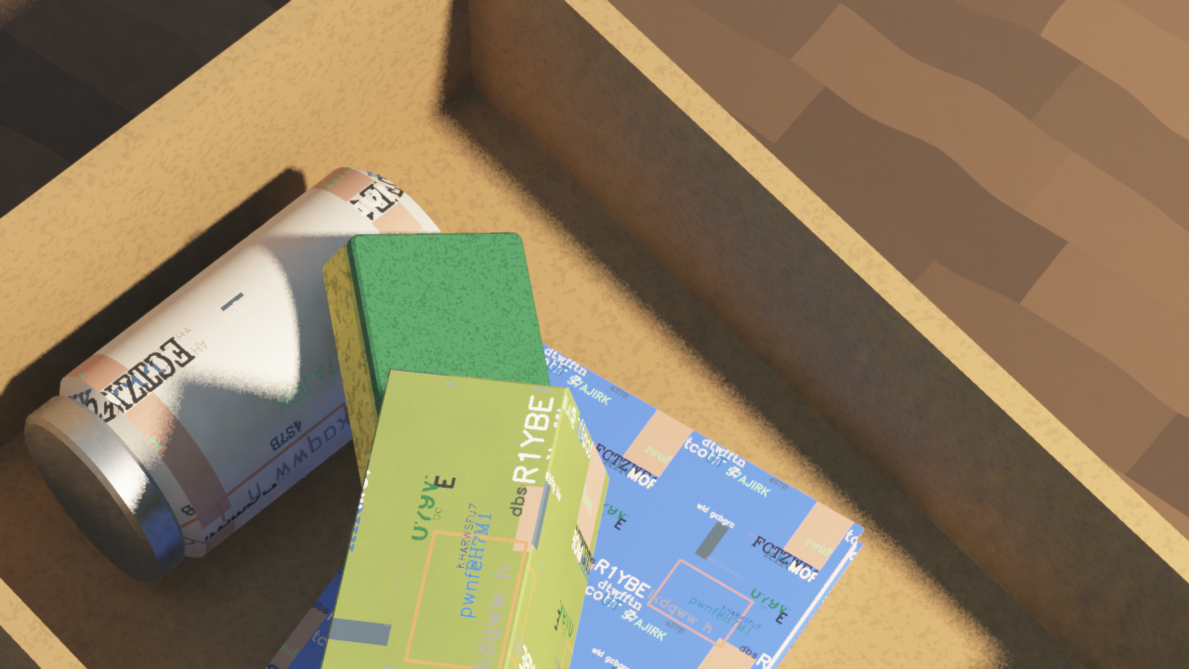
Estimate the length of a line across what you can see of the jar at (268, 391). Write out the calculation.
Actual size ≈ 7.6 cm
Edge pixels: (185, 285), (323, 461)
Size in the image = sqrt((323 - 185)^2 + (461 - 285)^2) = 224 px
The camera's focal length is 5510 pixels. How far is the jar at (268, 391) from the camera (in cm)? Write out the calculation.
Distance = focal length * actual size / size in the image = 5510 * 7.6 / 224 = 186.9 cm
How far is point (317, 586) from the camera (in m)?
1.888
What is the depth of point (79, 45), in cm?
199.8
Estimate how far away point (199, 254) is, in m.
1.922
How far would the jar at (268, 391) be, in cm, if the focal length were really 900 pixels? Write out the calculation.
Distance = focal length * actual size / size in the image = 900 * 7.6 / 224 = 30.5 cm
